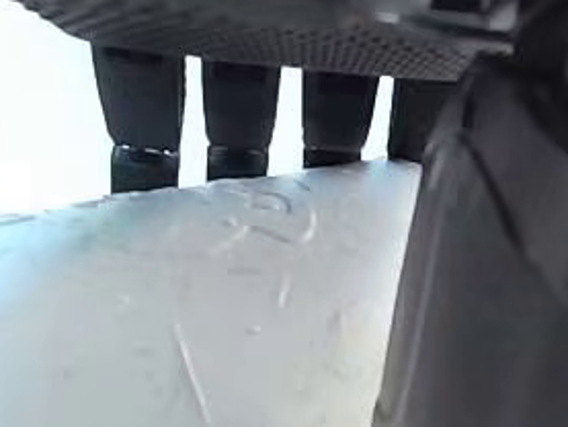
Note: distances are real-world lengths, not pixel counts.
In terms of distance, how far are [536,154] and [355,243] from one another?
0.065 metres

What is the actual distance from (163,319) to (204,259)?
12mm

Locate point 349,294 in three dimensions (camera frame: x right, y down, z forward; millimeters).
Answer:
(12, 14, 109)

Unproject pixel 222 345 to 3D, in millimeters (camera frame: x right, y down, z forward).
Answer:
(-9, 21, 98)

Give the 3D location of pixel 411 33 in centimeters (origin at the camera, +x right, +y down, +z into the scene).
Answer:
(1.5, -2.1, 7.0)

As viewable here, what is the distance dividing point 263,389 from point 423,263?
0.042 meters

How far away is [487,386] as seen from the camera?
5.9cm

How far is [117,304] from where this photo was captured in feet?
0.314

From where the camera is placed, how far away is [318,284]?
0.354 feet

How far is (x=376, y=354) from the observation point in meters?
0.105

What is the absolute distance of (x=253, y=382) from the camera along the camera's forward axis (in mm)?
97

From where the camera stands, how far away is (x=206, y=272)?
103 millimetres

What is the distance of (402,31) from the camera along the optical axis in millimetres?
69

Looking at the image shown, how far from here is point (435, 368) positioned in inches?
2.55

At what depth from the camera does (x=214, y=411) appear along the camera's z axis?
0.094m

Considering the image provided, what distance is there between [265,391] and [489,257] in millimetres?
52
